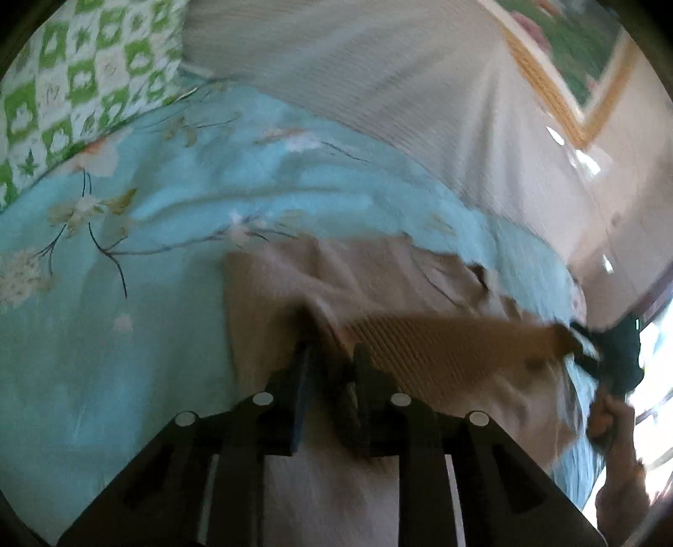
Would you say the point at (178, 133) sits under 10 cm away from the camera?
No
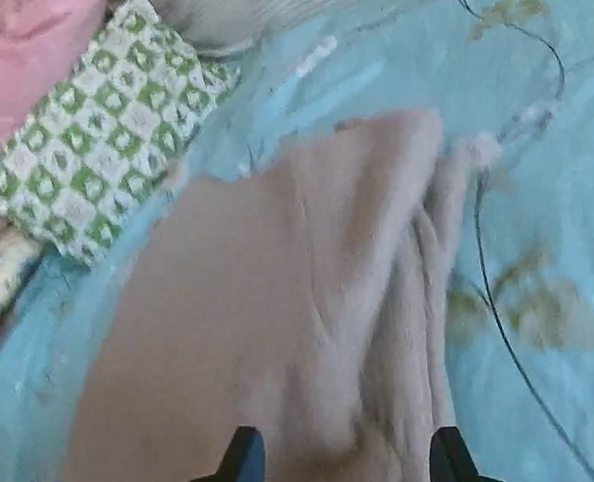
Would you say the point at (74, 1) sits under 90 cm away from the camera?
Yes
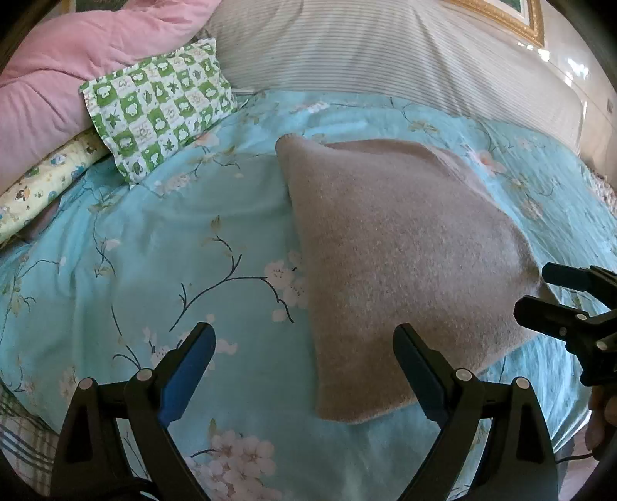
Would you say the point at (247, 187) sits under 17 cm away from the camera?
No
